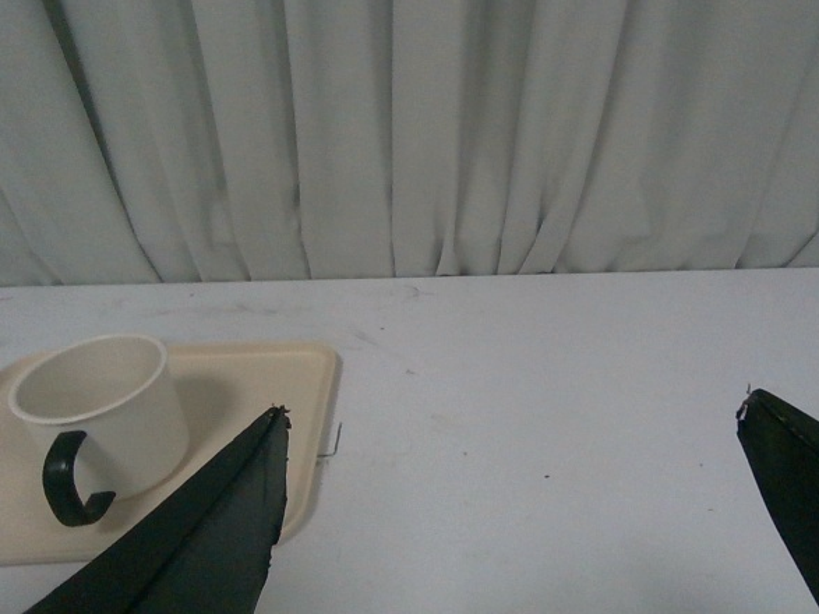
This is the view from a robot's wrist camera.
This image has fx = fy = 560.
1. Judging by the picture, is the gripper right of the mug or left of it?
Right.
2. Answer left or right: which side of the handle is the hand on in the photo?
Right.
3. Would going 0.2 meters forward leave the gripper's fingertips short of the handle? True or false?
False.
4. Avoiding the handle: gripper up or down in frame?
Up.
